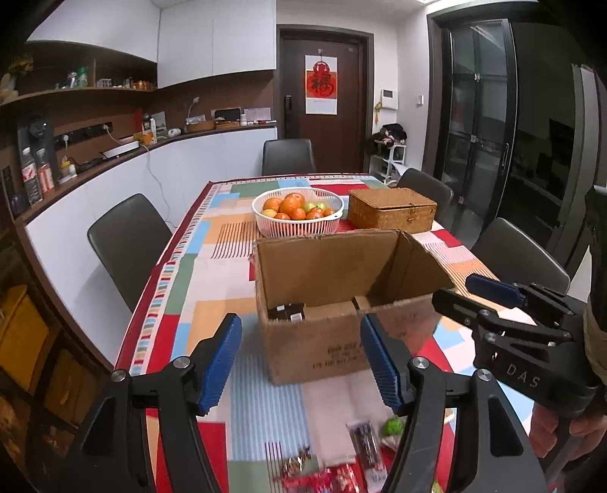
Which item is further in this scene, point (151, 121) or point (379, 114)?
point (379, 114)

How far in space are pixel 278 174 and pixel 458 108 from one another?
1.555m

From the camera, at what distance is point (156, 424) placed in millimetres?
215

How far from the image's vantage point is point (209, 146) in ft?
5.574

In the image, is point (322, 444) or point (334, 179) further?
point (334, 179)

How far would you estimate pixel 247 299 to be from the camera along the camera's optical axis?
0.437 m

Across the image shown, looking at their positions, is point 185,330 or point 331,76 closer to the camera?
point 185,330

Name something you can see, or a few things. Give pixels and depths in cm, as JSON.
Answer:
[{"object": "worktop", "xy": [213, 273], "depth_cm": 49.5}, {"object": "open cardboard box", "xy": [334, 300], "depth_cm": 40.9}, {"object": "wicker chest", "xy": [393, 209], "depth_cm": 57.7}, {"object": "dark packet", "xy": [286, 312], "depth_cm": 37.6}]

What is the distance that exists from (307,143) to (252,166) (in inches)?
20.63

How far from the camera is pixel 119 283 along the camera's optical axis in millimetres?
596

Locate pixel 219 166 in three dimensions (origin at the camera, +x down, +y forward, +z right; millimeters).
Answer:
(-786, 1813, -700)

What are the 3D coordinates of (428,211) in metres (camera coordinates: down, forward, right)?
(-0.141, 0.625, 0.390)

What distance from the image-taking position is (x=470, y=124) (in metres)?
1.163

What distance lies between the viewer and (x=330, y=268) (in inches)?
14.30

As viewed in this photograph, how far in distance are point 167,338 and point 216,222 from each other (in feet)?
1.501

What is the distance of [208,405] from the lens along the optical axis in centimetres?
6.7

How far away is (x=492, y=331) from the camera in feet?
0.282

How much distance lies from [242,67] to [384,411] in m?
2.117
